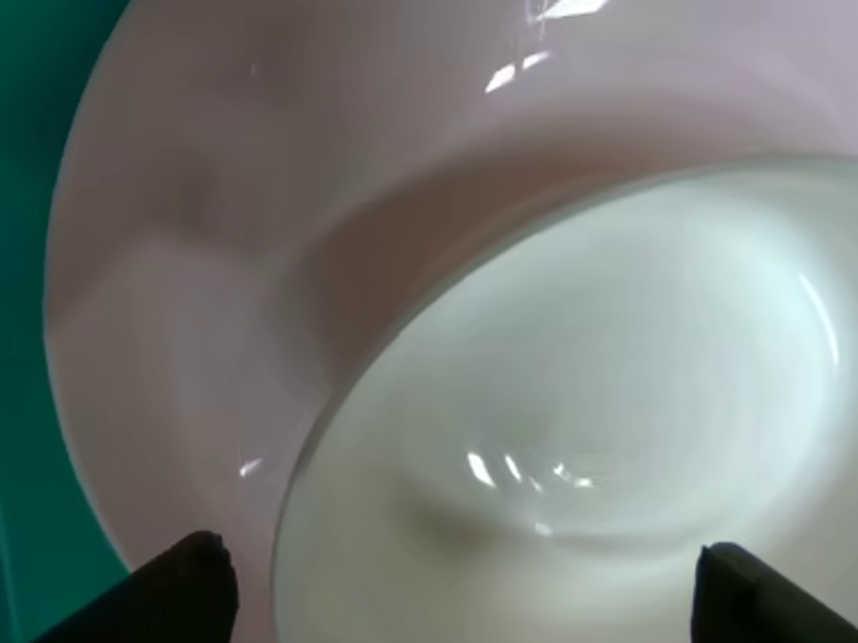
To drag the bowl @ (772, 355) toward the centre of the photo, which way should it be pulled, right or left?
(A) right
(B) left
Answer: B
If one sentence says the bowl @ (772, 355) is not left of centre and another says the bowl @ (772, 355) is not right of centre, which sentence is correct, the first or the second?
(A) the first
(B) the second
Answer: A
